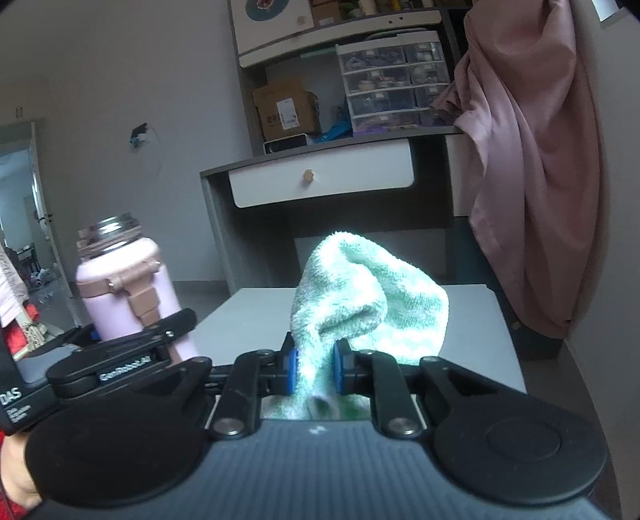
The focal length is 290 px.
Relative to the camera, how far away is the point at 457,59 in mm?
784

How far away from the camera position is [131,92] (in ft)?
5.313

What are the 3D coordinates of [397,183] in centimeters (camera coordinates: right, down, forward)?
(22.7, -22.4, 74.4)

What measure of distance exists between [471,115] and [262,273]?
1.029 metres

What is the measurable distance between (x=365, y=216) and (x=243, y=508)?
4.604ft

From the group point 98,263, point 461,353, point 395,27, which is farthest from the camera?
point 395,27

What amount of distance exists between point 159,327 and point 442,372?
0.181 metres

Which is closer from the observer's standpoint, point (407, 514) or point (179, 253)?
point (407, 514)

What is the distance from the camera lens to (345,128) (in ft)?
3.574

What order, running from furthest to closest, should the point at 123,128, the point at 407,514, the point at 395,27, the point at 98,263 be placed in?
the point at 123,128 > the point at 395,27 > the point at 98,263 > the point at 407,514

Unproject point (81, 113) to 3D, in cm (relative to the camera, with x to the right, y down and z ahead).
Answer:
(-219.7, -147.4, 186.9)

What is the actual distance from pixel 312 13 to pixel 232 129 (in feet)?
2.622

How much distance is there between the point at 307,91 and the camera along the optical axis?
1232mm

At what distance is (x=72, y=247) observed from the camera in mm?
2621

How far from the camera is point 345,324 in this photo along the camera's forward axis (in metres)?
0.115

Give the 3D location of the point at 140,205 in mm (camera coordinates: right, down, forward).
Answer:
(-1322, -479, 1967)

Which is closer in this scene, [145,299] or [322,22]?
[145,299]

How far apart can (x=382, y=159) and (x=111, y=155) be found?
7.478 feet

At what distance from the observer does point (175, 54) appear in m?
1.405

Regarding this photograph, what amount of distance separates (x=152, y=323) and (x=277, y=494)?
0.195 metres

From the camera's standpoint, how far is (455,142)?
64.0cm

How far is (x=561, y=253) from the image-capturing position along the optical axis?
0.555 meters

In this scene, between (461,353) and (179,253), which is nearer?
(461,353)
